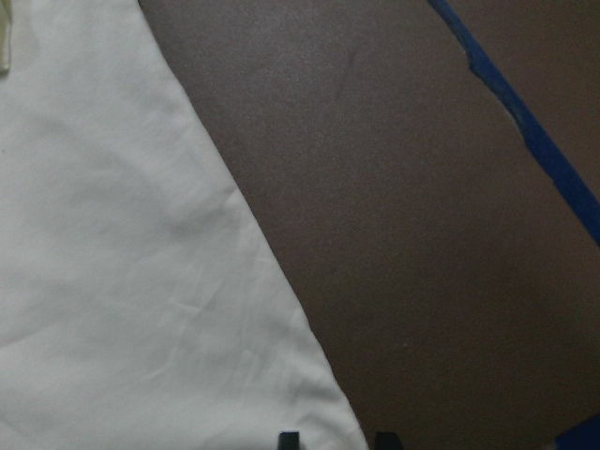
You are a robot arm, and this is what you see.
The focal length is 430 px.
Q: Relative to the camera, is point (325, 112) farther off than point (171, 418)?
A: yes
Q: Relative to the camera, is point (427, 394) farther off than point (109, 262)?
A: no
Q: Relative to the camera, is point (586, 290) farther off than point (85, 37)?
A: no
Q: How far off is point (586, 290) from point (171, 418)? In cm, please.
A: 16.3 centimetres
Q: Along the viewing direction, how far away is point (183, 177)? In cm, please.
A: 18.5 centimetres
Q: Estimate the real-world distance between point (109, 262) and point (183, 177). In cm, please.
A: 4.7 centimetres
